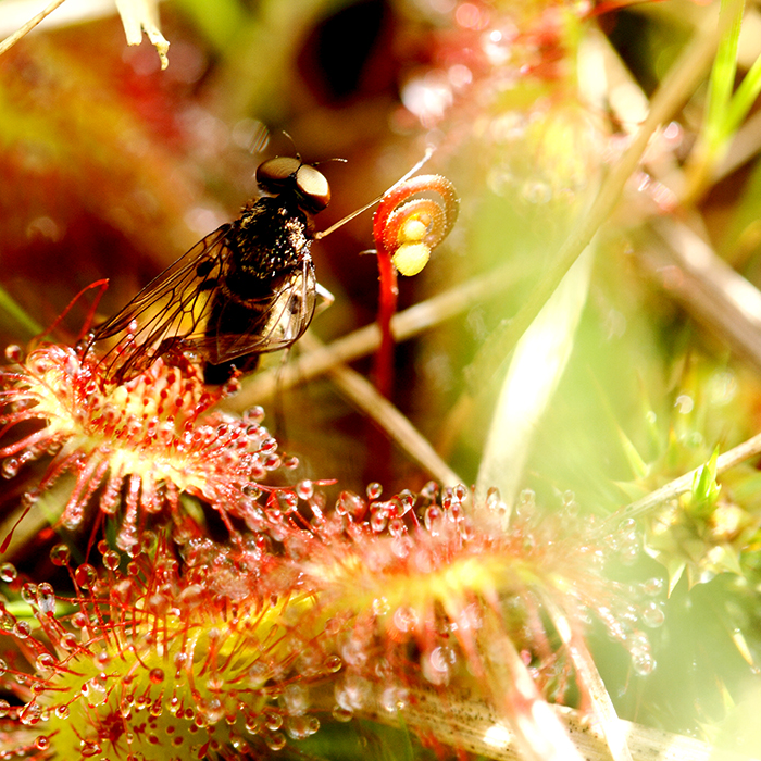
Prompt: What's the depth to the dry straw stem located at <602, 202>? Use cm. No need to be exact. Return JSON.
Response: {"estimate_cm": 3}

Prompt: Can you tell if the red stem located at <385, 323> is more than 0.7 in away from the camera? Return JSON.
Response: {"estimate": true}

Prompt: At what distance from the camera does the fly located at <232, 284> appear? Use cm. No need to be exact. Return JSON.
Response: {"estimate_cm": 3}

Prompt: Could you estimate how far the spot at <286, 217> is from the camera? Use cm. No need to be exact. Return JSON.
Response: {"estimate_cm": 3}

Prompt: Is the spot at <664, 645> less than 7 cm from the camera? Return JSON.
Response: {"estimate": true}

